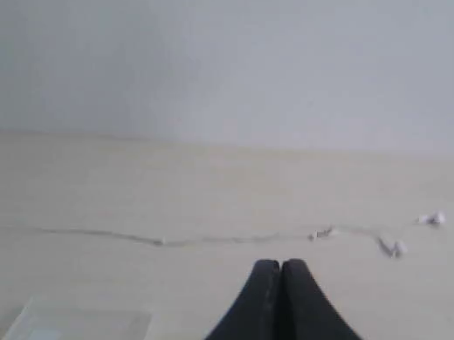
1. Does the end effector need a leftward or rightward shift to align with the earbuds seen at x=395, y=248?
Right, I think.
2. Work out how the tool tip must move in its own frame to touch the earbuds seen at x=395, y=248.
Move 13.8 cm to the right, 18.3 cm down and 32.8 cm forward.
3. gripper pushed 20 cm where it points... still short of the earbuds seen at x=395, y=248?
Yep
